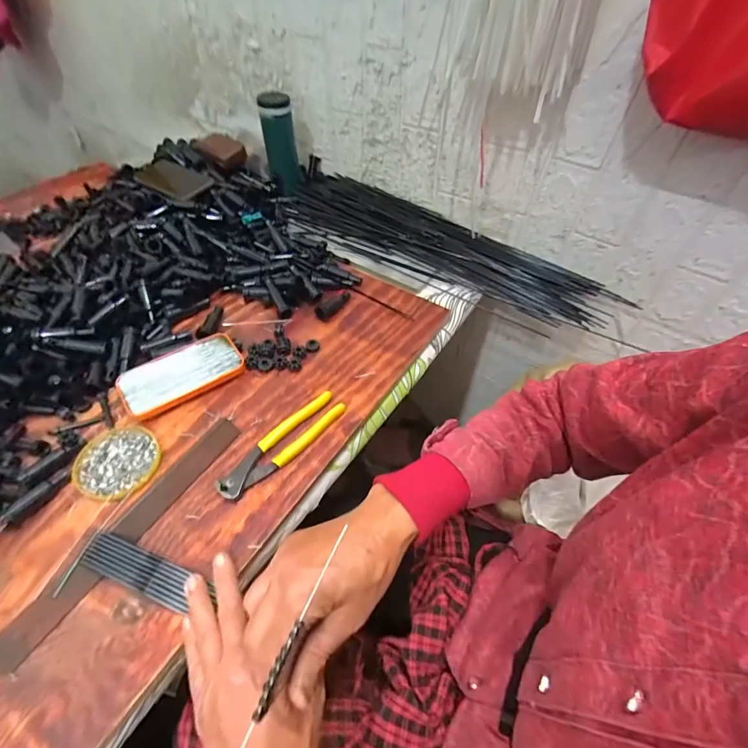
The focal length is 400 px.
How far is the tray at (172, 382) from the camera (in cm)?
50.0
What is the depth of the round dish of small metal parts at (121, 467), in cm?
43.6
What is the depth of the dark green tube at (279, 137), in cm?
75.5
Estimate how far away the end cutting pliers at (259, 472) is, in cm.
45.1
